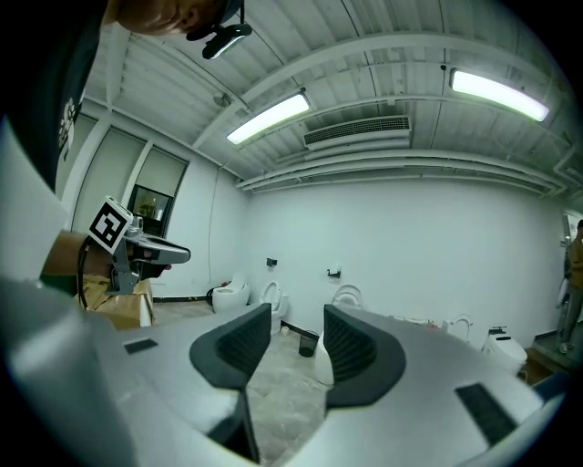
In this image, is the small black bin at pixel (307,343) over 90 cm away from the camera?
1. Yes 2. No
1. Yes

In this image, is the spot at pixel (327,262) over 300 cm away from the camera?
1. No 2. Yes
1. No

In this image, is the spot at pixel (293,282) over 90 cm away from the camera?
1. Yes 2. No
1. Yes

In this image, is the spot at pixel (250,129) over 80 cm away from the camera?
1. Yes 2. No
1. Yes

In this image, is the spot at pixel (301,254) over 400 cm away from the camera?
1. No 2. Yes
1. No

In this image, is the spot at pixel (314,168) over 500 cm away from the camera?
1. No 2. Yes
1. No

